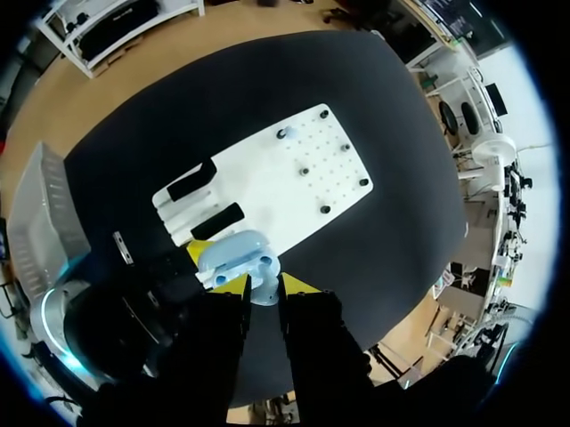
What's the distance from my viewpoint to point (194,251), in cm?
12.4 centimetres
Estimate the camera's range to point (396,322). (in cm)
29.7 centimetres
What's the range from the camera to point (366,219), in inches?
10.8 inches
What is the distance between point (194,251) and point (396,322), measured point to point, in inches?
17.3 inches
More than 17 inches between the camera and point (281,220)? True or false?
false
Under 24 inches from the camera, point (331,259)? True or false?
true
